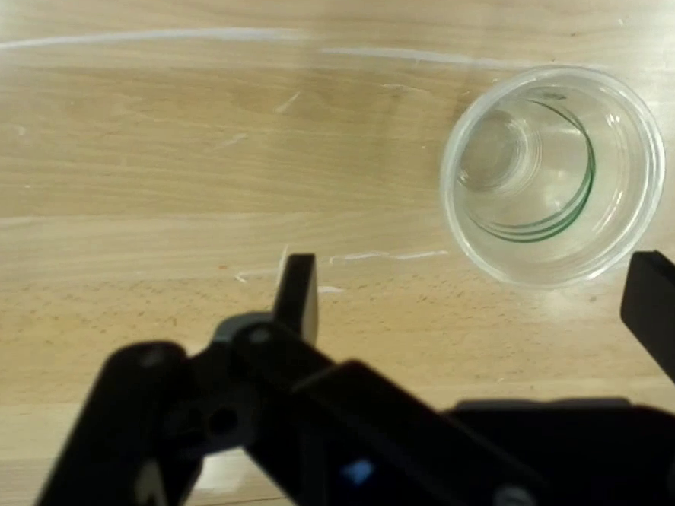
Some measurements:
Q1. What is the depth value of the spot at pixel [536, 42]? Report lengths in mm. Number only.
A1. 322

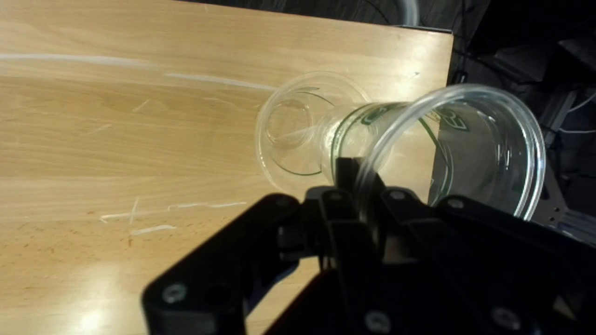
Q2. What is the depth value of the tabletop at [139, 148]? Report lengths in mm. Number only.
A2. 325

